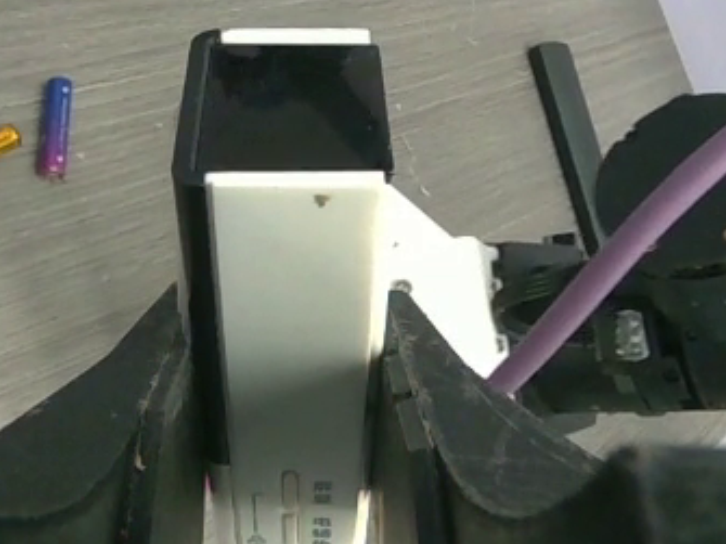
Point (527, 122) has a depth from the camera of 24.6 inches.
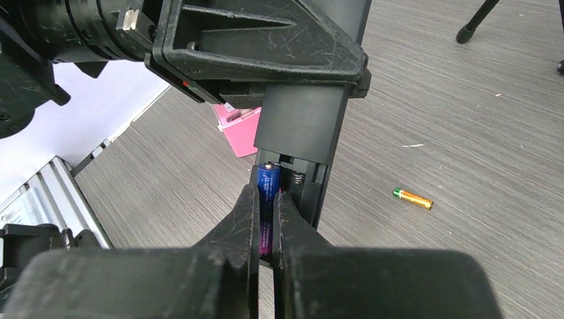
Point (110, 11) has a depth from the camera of 6.0 inches.
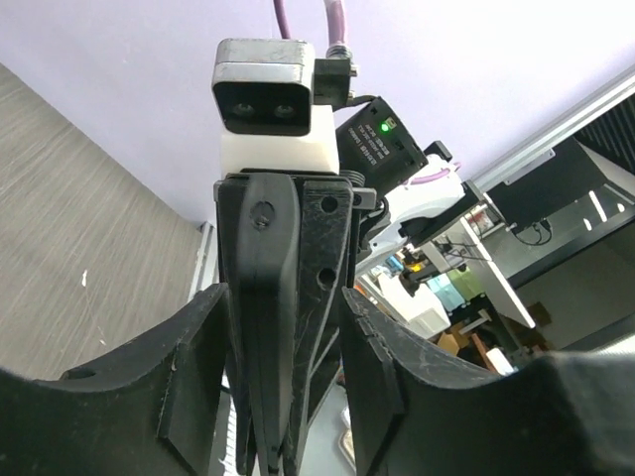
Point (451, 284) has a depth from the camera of 183.9 inches.
